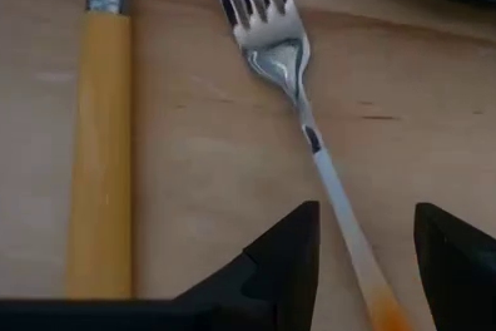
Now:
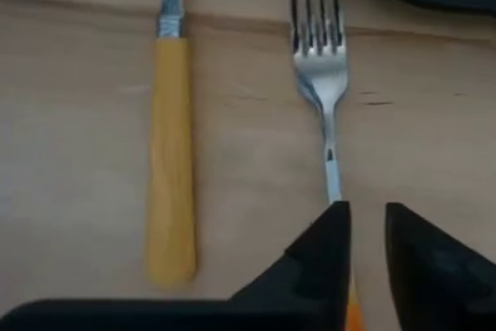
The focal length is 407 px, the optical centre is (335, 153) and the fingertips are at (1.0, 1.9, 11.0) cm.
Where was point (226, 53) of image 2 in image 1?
[183, 36]
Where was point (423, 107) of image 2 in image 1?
[437, 125]
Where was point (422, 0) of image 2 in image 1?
out of view
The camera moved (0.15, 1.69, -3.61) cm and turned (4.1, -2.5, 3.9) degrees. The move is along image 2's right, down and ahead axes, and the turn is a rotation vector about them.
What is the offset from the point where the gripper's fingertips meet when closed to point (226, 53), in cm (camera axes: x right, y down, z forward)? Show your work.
Match in image 1: (183, 36)
Lens distortion: small
With the camera's turn undone = (183, 36) rotated by (-4.1, 2.5, -3.9) degrees = (199, 78)
Parallax in x = 199 - 226 = -27 px
Pixels from centre = 199 - 335 = -136 px
Depth = (focal length * move right - pixels from centre * move ahead) / parallax = (407 * 0.15 - (-136) * (-3.61)) / (-27) = (61.05 - 490.96) / (-27) = -429.91 / (-27) = 15.9 cm
Right of the camera = (x - centre x) * depth / focal length = (226 - 335) * 15.9 / 407 = -4.3 cm
Down from the camera = (y - centre y) * depth / focal length = (53 - 153) * 15.9 / 407 = -3.9 cm
Offset = (right, down, depth) - fingertips = (-4.3, -3.9, 15.9) - (1.0, 1.9, 11.0) = (-5.3, -5.8, 4.9) cm
Would closing now pinch that exact spot? no
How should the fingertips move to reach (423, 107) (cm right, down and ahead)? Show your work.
Match in image 1: (437, 125)
Lens distortion: small
With the camera's turn undone = (437, 125) rotated by (-4.1, 2.5, -3.9) degrees = (455, 146)
Parallax in y = 146 - 107 = 39 px
Pixels from centre = 146 - 153 = -7 px
Depth = (focal length * move down - pixels from centre * move ahead) / parallax = (407 * 1.69 - (-7) * (-3.61)) / 39 = (687.83 - 25.27) / 39 = 662.56 / 39 = 17.0 cm
Right of the camera = (x - centre x) * depth / focal length = (423 - 335) * 17.0 / 407 = 3.7 cm
Down from the camera = (y - centre y) * depth / focal length = (107 - 153) * 17.0 / 407 = -1.9 cm
Offset = (right, down, depth) - fingertips = (3.7, -1.9, 17.0) - (1.0, 1.9, 11.0) = (2.7, -3.8, 6.0) cm
Would closing now pinch that exact spot? no
